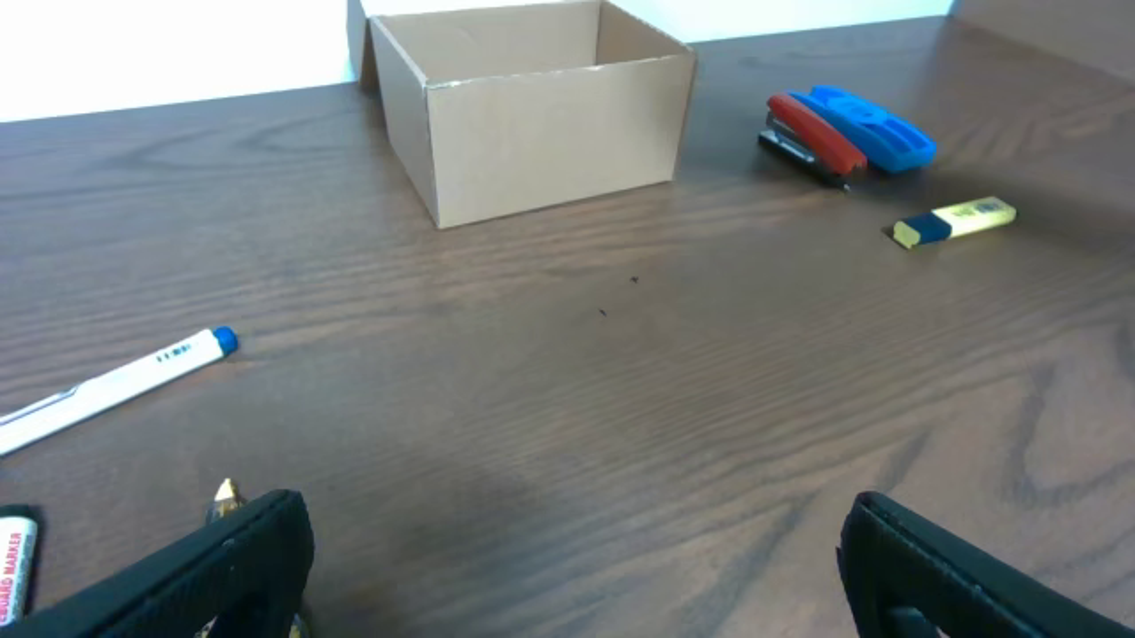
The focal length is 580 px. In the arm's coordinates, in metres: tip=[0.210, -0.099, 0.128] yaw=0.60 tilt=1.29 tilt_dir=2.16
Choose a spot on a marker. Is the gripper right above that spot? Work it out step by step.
Marker: at (128, 381)
Going straight down, the gripper lands: below the picture
Offset right in the picture ≈ -0.201 m
Offset up in the picture ≈ 0.130 m
Picture right, in the arm's axes = (cos(yaw), sin(yaw)) = (cos(0.60), sin(0.60)) = (0.825, 0.565)
Picture up, in the arm's axes = (-sin(yaw), cos(yaw)) = (-0.565, 0.825)
Move = offset right × picture right + offset up × picture up = -0.201 × (0.825, 0.565) + 0.130 × (-0.565, 0.825) = (-0.239, -0.006) m
Target = tip + move = (0.210, -0.099) + (-0.239, -0.006) = (-0.029, -0.105) m
Length of the move = √((-0.239)² + (-0.006)²) = 0.239 m
Lined up (within 0.02 m)? 0.239 ≥ 0.02, so no
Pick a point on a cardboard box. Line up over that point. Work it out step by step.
Cardboard box: at (538, 89)
Going straight down, the gripper lands: below the picture
Offset right in the picture ≈ -0.019 m
Offset up in the picture ≈ 0.304 m
Picture right, in the arm's axes = (cos(yaw), sin(yaw)) = (cos(0.60), sin(0.60)) = (0.825, 0.565)
Picture up, in the arm's axes = (-sin(yaw), cos(yaw)) = (-0.565, 0.825)
Move = offset right × picture right + offset up × picture up = -0.019 × (0.825, 0.565) + 0.304 × (-0.565, 0.825) = (-0.187, 0.240) m
Target = tip + move = (0.210, -0.099) + (-0.187, 0.240) = (0.023, 0.141) m
Length of the move = √((-0.187)² + 0.240²) = 0.304 m
Lined up to begin with (within 0.02 m)? 0.304 ≥ 0.02, so no
